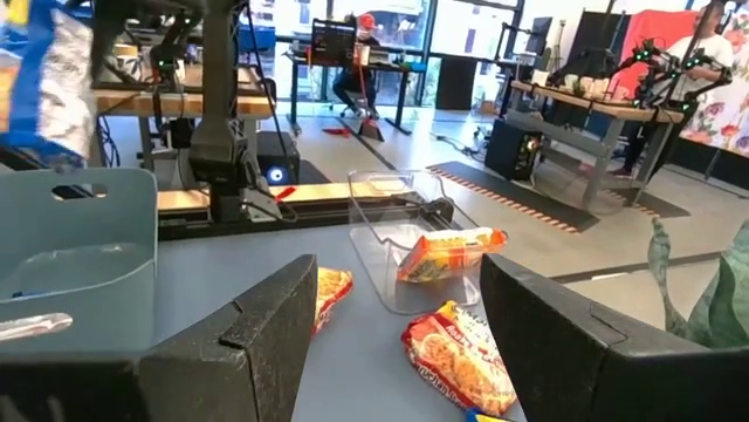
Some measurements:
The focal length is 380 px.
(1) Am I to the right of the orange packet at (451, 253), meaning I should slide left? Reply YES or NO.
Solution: NO.
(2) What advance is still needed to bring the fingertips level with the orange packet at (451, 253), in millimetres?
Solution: Approximately 314mm.
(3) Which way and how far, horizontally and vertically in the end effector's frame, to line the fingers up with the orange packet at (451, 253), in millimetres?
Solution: 83mm right; 156mm down.
